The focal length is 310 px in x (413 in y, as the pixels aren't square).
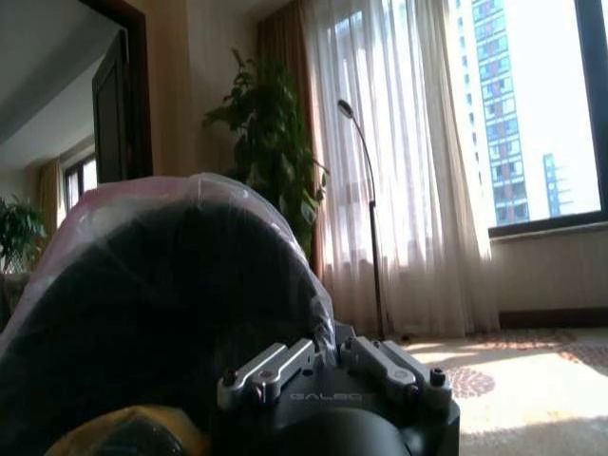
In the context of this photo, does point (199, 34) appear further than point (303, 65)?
No

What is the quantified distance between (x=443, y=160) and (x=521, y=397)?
135.7cm

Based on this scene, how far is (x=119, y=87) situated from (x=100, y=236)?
264.3cm

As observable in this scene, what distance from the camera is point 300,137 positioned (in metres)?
2.19

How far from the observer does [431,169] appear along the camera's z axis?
226.2cm

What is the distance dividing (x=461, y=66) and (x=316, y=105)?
1161 millimetres

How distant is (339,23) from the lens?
2689 millimetres

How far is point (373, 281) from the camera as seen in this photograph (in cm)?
250.7

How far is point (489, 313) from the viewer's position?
2.07 m

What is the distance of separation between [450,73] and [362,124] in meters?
0.71

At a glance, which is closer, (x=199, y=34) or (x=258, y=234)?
(x=258, y=234)

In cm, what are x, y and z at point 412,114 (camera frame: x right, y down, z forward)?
(81.3, -69.1, 236.1)

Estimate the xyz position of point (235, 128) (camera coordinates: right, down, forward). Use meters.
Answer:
(-0.569, -0.630, 2.449)

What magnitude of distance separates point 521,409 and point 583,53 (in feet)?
6.39

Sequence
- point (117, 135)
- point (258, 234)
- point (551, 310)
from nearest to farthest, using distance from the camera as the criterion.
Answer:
1. point (258, 234)
2. point (551, 310)
3. point (117, 135)

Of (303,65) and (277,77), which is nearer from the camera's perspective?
(277,77)

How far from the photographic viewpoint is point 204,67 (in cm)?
231.0

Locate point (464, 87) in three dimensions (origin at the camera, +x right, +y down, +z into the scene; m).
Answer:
(1.133, -0.793, 2.210)

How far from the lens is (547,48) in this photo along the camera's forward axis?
6.953ft

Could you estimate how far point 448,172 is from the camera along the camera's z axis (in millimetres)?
2197

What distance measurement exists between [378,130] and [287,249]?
2451mm

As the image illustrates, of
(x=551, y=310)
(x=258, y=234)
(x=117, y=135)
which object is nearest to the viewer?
(x=258, y=234)

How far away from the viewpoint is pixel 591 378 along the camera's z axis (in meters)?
1.27
